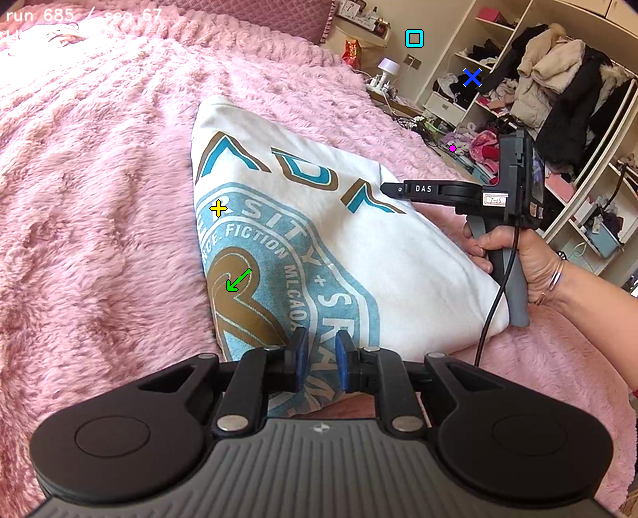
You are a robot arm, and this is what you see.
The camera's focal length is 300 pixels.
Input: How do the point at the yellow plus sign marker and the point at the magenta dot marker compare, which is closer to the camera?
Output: The point at the yellow plus sign marker.
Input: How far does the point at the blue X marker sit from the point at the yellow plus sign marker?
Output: 2.86 meters.
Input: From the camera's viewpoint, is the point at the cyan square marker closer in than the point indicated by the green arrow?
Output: No.
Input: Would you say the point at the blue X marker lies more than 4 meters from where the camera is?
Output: No.
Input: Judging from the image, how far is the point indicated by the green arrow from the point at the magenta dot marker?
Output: 2.39 meters.
